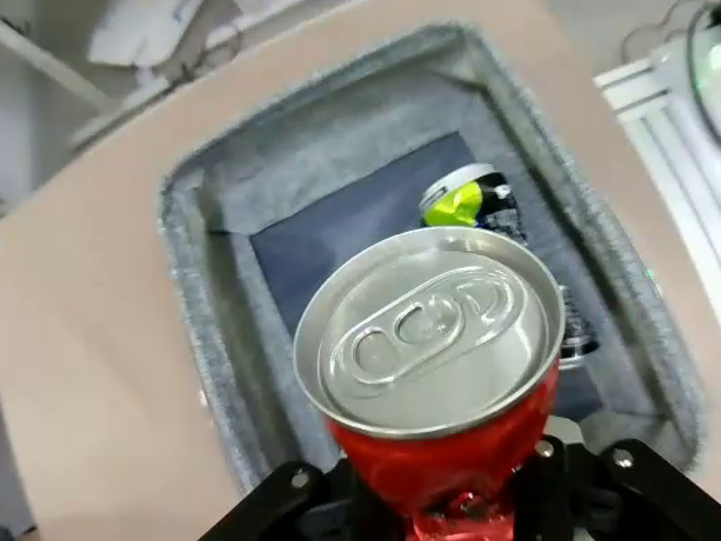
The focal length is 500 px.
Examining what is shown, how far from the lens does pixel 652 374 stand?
247 mm

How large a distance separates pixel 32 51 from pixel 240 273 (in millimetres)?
1290

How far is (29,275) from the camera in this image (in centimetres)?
41.0

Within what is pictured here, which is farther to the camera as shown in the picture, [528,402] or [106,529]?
[106,529]

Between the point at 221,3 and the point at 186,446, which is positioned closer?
the point at 186,446

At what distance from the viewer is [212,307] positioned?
27.5 cm

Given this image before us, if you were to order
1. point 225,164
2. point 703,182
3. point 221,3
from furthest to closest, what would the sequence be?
point 221,3 > point 703,182 > point 225,164

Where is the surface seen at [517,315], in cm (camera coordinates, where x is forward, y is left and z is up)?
(8.6, -2.8, -0.8)

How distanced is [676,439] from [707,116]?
1.166ft

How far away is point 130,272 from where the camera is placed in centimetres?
37.7

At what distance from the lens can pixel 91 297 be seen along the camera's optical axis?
1.258 ft

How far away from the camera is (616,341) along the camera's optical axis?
269 mm

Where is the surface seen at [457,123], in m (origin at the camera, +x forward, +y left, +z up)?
(0.322, -0.065, 0.099)

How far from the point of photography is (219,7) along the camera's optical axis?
4.875ft

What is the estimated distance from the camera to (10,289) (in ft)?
1.362

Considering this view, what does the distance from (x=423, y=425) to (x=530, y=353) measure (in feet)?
0.071

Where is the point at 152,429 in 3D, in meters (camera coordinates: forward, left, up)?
(0.349, 0.160, -0.122)

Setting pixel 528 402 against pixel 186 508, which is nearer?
pixel 528 402

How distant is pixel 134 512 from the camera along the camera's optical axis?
0.342 metres

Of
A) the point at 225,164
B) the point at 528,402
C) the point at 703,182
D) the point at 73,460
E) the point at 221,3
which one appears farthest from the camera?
the point at 221,3

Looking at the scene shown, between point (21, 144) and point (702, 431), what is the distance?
2.152 metres

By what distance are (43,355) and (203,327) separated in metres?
0.243

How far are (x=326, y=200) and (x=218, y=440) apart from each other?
186 millimetres
